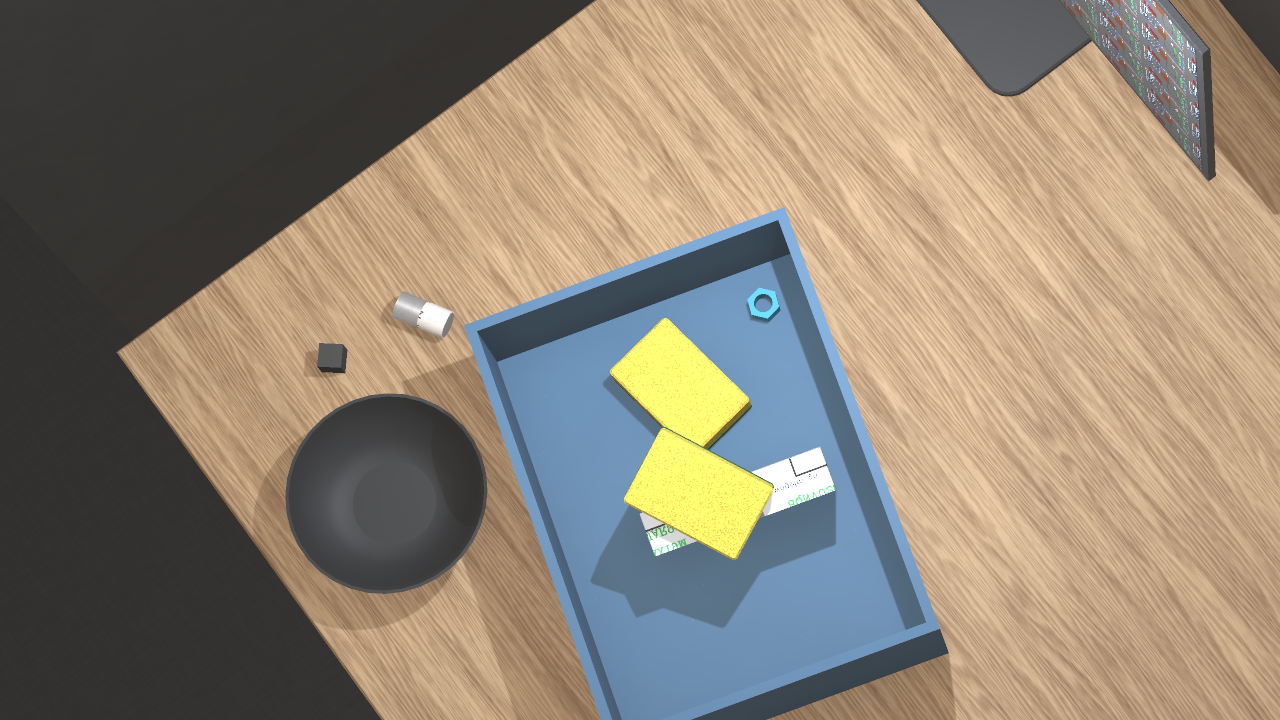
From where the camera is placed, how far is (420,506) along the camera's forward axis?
444.2 cm

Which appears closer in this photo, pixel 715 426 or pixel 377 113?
pixel 715 426

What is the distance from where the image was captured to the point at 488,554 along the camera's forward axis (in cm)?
442.8

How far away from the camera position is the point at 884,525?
4386mm

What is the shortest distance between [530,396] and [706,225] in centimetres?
22.2

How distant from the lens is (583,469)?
4432 millimetres

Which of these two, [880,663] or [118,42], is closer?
[880,663]

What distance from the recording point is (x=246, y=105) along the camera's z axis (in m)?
4.951

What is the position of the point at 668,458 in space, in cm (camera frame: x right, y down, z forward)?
(2.5, 8.5, 429.6)

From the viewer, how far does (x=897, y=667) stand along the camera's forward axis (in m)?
4.338

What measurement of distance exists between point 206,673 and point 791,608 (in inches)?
47.20

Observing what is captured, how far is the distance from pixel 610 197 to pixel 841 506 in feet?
1.174

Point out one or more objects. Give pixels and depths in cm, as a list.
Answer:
- sponge (680,386): 441.0 cm
- nut (770,312): 443.0 cm

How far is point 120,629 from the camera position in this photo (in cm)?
543.0

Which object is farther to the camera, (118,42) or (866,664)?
(118,42)

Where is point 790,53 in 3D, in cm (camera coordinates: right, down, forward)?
(13.7, -27.8, 450.1)

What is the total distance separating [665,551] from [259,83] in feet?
2.777

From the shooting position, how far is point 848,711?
4.355m
